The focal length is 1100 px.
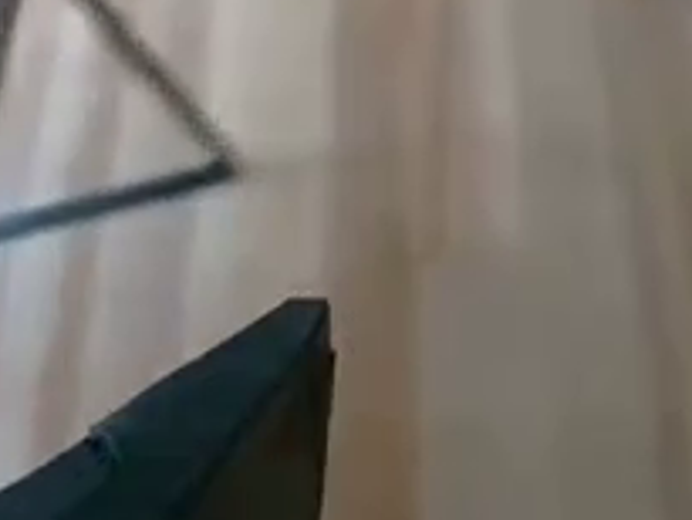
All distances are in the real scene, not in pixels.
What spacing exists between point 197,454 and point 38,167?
45.1 cm

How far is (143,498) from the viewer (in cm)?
6.9

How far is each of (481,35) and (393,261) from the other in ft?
0.342

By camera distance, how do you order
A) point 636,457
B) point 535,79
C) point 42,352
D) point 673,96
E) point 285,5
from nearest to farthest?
point 636,457
point 673,96
point 535,79
point 42,352
point 285,5

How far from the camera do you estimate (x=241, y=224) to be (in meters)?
0.438

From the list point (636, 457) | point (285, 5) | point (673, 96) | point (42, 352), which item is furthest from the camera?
point (285, 5)

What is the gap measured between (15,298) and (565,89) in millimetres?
240

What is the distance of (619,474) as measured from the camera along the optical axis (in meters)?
0.328

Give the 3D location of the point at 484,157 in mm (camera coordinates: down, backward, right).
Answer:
(-39, -404, 52)

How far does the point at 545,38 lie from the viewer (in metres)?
0.419

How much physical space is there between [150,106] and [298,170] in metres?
0.092

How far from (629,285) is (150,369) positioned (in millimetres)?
180

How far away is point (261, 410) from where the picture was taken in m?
0.081

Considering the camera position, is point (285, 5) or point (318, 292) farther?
point (285, 5)

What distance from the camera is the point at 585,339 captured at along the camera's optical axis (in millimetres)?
353

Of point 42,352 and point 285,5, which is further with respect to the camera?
point 285,5

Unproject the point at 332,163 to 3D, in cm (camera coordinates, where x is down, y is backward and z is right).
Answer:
(-3.8, -43.4, -0.5)

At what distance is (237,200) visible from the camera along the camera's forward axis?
0.444 meters

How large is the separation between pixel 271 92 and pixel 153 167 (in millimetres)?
59

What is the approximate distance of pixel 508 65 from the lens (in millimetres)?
421

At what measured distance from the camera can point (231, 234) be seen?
438mm

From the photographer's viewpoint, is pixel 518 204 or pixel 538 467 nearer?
pixel 538 467

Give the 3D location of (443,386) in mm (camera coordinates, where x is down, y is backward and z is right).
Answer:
(41, -367, 33)
